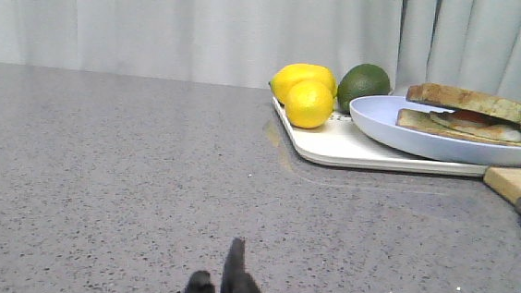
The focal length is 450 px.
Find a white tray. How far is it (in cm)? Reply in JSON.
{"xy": [337, 143], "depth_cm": 50.6}
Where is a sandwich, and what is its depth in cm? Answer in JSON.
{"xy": [475, 115], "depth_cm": 49.6}
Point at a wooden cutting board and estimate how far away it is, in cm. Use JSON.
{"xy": [503, 180], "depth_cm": 41.3}
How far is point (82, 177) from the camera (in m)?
0.372
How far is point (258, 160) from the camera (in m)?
0.444
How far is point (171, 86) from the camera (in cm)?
71.1
